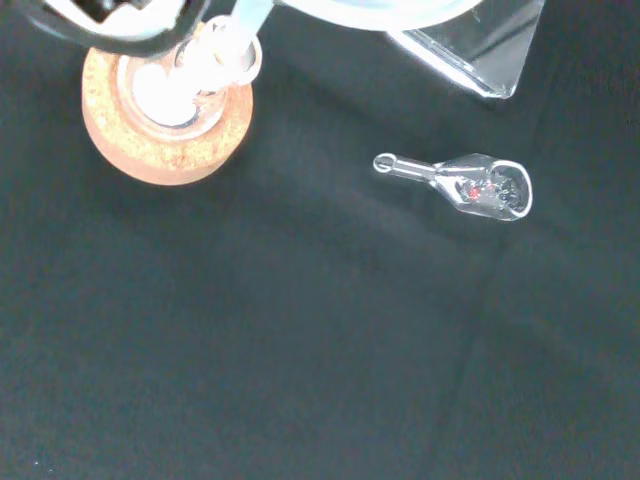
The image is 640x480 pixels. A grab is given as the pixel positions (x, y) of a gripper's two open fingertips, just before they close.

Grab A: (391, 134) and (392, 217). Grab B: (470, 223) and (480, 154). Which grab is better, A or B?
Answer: B

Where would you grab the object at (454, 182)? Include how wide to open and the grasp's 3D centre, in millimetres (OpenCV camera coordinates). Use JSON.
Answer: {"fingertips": [[455, 228], [464, 141]], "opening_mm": 57, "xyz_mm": [84, -35, 375]}

